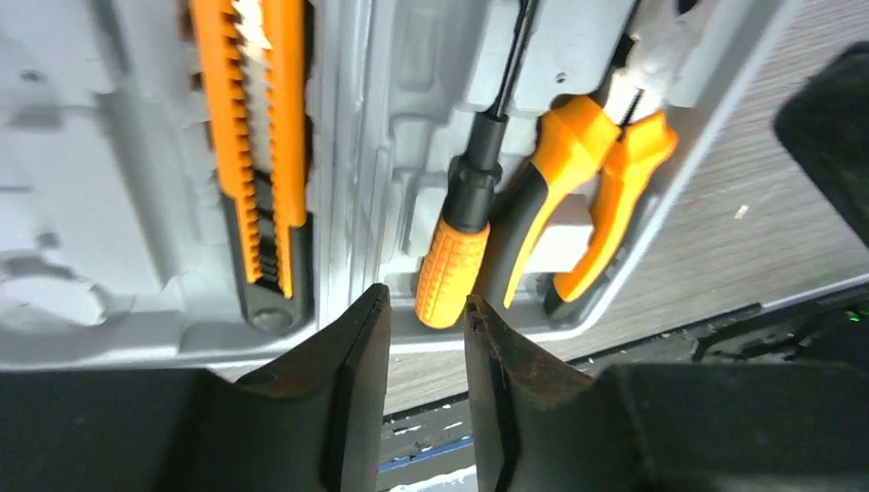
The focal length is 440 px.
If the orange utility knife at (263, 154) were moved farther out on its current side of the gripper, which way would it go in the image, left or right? left
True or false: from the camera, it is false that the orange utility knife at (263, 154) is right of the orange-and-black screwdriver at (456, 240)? true
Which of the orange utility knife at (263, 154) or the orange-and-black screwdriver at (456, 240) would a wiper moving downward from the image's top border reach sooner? the orange utility knife
